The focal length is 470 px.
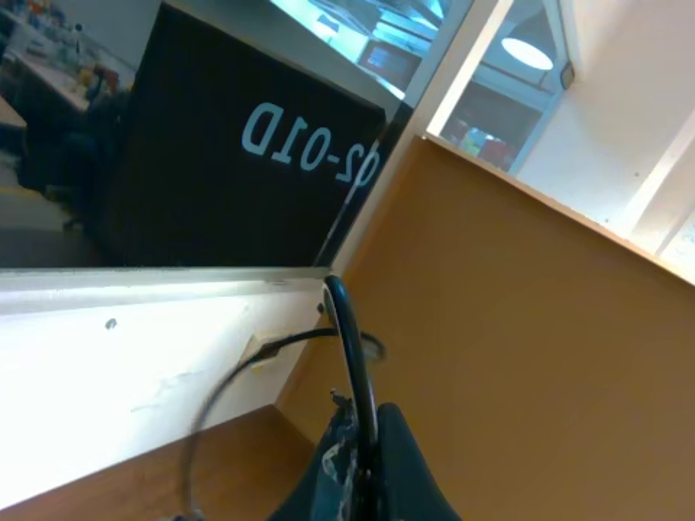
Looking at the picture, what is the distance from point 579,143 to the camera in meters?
1.82

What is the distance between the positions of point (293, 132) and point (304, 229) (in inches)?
9.56

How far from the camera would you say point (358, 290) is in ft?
3.66

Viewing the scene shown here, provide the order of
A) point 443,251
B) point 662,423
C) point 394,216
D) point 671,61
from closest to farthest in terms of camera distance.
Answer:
point 662,423 → point 443,251 → point 394,216 → point 671,61

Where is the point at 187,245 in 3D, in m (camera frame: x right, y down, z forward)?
(-0.256, -0.025, 0.776)

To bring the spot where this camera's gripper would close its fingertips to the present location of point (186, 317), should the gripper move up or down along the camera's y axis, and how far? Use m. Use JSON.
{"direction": "down", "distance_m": 0.062}

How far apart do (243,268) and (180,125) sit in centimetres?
33.4

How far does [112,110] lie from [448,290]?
695 millimetres

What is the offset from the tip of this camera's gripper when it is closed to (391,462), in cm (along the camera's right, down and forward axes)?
(0.1, -0.4, -2.6)

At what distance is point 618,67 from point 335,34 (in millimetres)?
1487

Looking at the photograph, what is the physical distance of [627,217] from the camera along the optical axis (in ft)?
5.73

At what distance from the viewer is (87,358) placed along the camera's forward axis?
2.273 ft

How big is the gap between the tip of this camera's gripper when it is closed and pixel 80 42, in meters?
0.57

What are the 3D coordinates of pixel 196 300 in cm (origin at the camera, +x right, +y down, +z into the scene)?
(-25.0, 6.6, 79.9)

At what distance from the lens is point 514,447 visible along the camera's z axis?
36.36 inches

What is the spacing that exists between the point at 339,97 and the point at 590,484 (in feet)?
2.83

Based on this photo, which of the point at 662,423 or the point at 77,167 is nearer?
the point at 77,167

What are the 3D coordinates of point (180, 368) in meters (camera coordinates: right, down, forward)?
(-0.300, 0.195, 0.867)

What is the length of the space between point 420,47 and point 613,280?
600 millimetres

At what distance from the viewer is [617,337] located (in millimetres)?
824

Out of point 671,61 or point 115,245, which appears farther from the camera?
point 671,61

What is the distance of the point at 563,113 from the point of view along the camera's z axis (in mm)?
1847

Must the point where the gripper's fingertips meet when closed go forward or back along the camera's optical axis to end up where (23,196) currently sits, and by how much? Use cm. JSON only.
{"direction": "forward", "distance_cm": 45.5}

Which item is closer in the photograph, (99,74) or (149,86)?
(99,74)

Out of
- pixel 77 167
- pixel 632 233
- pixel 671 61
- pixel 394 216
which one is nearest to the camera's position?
pixel 77 167

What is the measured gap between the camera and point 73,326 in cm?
64.4

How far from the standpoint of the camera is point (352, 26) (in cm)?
79.2
